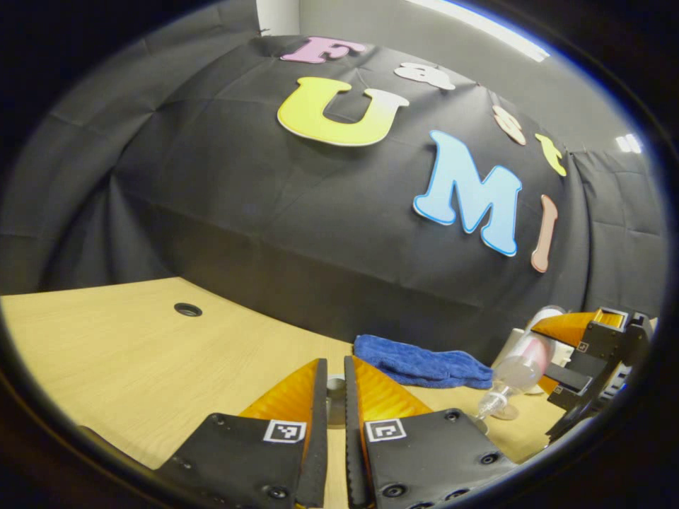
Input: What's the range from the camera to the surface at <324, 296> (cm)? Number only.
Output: 50.5
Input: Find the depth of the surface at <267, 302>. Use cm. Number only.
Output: 50.0
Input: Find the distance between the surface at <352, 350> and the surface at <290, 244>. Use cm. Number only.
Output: 30.7
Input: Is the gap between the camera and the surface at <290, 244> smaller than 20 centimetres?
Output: No.
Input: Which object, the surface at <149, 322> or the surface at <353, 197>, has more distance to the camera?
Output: surface at <353, 197>
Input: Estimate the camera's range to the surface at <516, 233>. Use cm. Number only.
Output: 54.7
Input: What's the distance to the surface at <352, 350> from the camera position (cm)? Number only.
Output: 46.4
